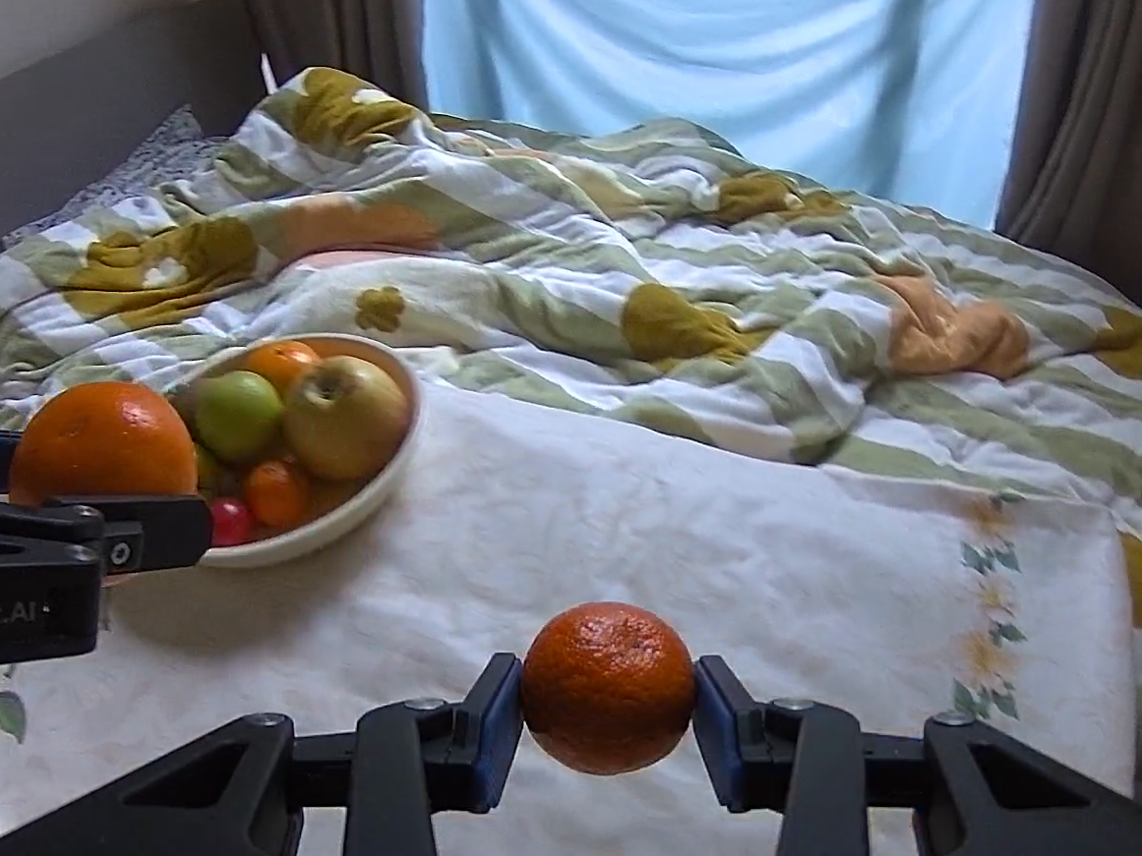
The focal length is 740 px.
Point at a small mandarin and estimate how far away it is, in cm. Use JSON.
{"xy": [609, 686], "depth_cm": 12.4}
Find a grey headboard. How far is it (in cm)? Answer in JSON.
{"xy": [33, 121], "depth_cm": 92.5}
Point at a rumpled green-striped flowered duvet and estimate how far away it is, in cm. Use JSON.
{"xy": [594, 268], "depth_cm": 86.4}
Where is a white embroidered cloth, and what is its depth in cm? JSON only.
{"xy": [692, 524], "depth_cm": 38.5}
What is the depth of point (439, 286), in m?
0.839
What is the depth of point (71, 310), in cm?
83.0
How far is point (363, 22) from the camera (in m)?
1.290
